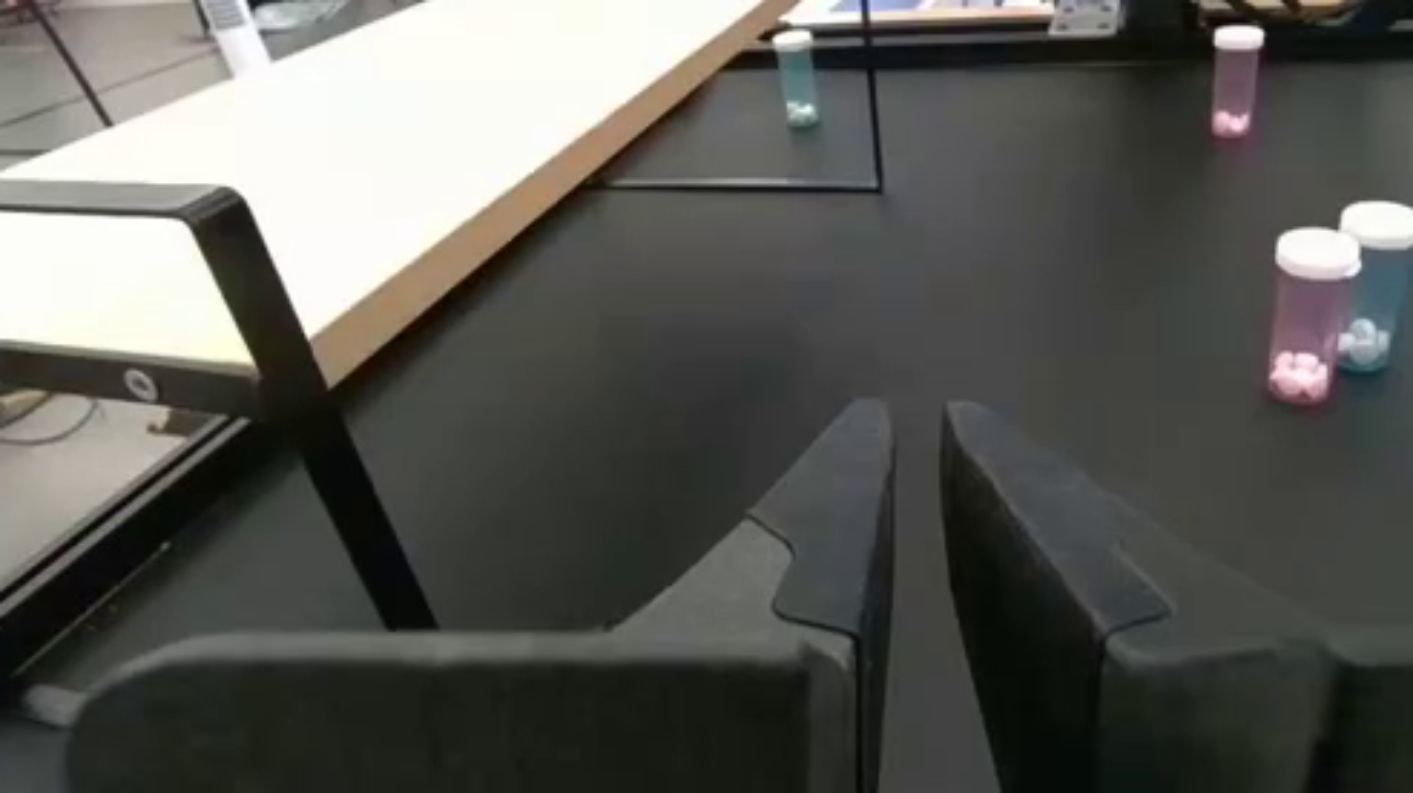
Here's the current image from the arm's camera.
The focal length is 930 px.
Query: Edge to edge, how wide is the pink bottle seen at 1313,251?
Result: 2.3cm
Query: What is the longest measurement of the pink bottle seen at 1313,251?
Result: 6.7cm
Query: Could you estimate how far the pink bottle seen at 1313,251 is from the camera?
Result: 32.5cm
